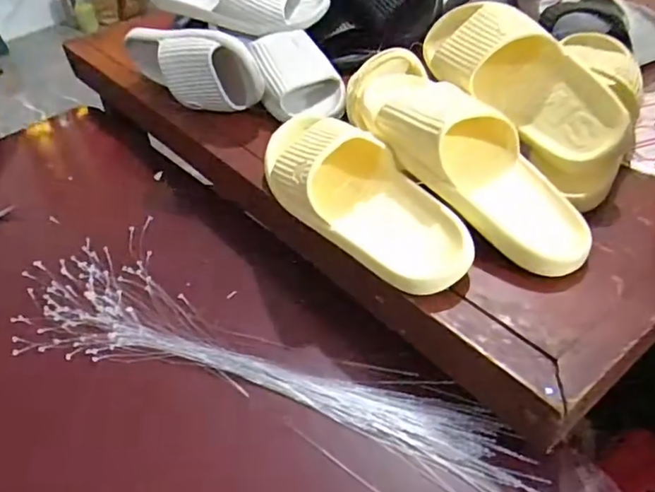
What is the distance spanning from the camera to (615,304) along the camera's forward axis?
465 millimetres

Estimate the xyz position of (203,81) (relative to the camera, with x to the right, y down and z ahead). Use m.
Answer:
(-0.157, -0.208, 0.705)

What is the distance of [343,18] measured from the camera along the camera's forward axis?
2.851 feet

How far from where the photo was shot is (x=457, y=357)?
1.616 feet

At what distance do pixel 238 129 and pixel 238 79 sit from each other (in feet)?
0.251

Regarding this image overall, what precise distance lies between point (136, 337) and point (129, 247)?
15.4 centimetres

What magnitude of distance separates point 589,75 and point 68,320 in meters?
0.590

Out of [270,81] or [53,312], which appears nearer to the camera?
[53,312]

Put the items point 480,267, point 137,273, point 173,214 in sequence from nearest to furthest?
point 480,267
point 137,273
point 173,214

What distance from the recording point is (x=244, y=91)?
0.710 meters

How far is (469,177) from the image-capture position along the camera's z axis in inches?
20.40

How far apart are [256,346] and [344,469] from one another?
15.8 centimetres

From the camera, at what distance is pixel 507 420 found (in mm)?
457

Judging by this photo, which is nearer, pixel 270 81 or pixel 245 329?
pixel 245 329

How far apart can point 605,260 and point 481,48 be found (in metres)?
0.240

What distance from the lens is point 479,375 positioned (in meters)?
0.475

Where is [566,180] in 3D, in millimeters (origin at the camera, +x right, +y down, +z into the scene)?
(233, -64, 544)

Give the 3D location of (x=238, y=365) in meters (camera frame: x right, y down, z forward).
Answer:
(-0.086, 0.115, 0.540)

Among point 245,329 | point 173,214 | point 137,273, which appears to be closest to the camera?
point 245,329

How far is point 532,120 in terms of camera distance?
1.890ft

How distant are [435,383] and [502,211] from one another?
0.545ft

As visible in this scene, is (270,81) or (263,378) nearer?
(263,378)

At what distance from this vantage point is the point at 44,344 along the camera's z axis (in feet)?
1.905
